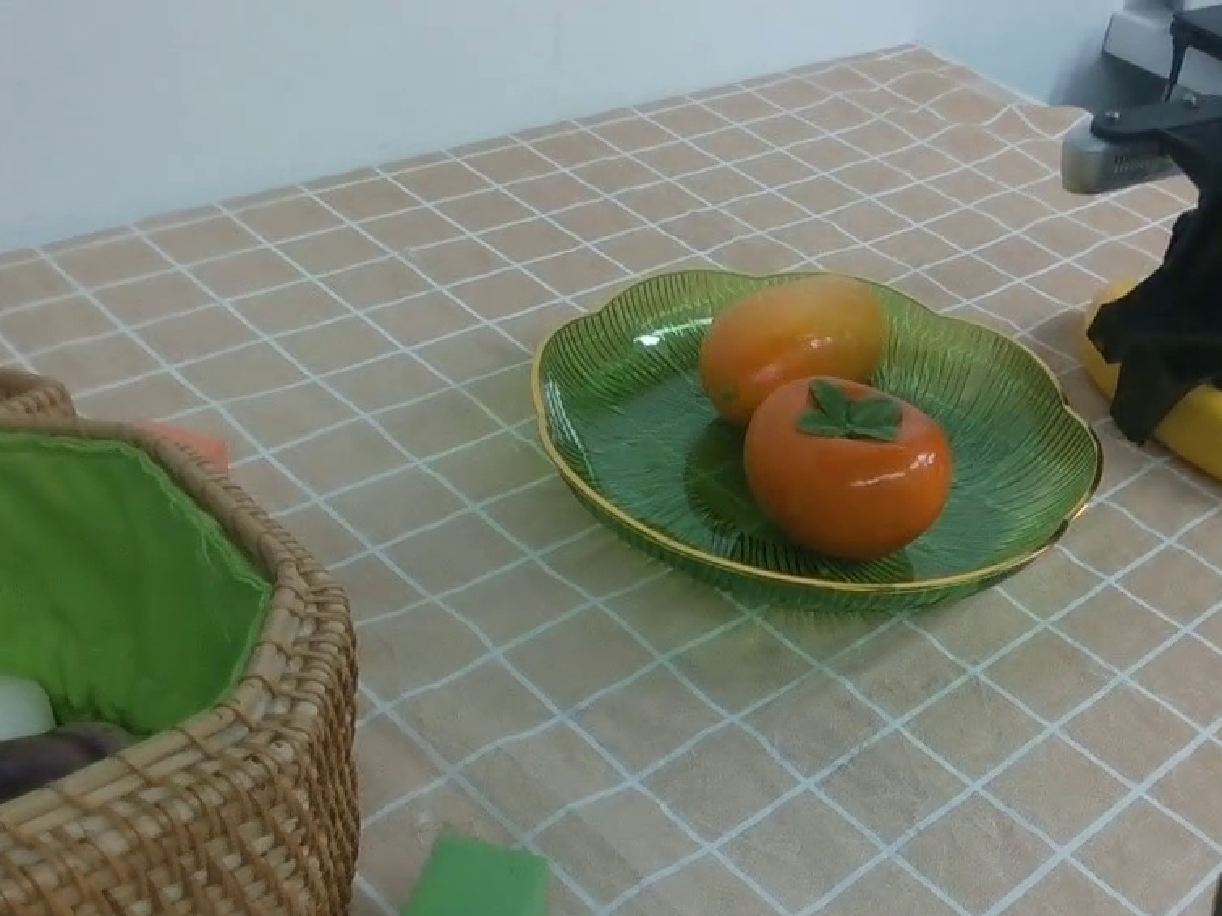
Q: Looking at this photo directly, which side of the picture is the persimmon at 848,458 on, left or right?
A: right
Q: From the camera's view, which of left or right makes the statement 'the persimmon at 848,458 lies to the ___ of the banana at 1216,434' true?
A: left
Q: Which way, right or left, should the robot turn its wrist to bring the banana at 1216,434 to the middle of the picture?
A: right
